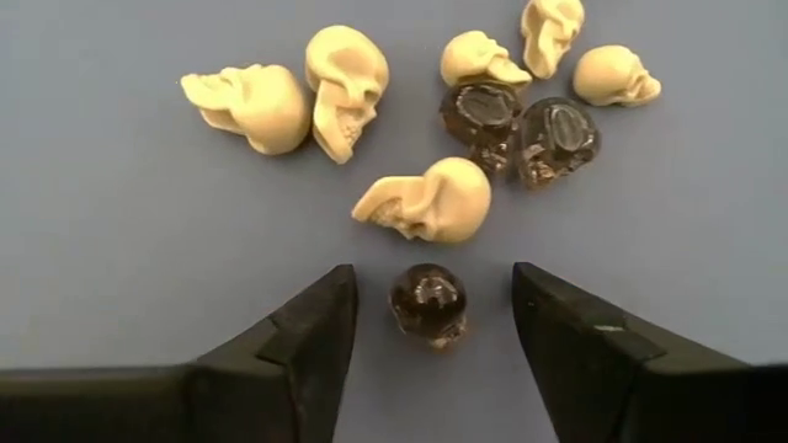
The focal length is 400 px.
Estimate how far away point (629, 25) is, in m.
0.121
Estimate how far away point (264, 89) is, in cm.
9.7
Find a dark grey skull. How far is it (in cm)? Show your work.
Position in the image: (429, 302)
Opposite edges: (394, 285), (466, 320)
Size in pixels = sqrt((466 - 394)^2 + (320 - 285)^2) = 80 px
True size ≈ 2.0 cm
Depth = focal length * true size / size in pixels = 400 * 2.0 / 80 = 10.0 cm
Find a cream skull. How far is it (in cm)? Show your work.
Position in the image: (424, 202)
Opposite edges: (358, 200), (490, 200)
Size in pixels = 490 - 358 = 132 px
True size ≈ 3.2 cm
Depth = focal length * true size / size in pixels = 400 * 3.2 / 132 = 9.7 cm
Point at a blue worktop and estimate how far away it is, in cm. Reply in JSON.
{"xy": [111, 222], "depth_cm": 10.8}
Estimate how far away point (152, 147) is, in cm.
11.1
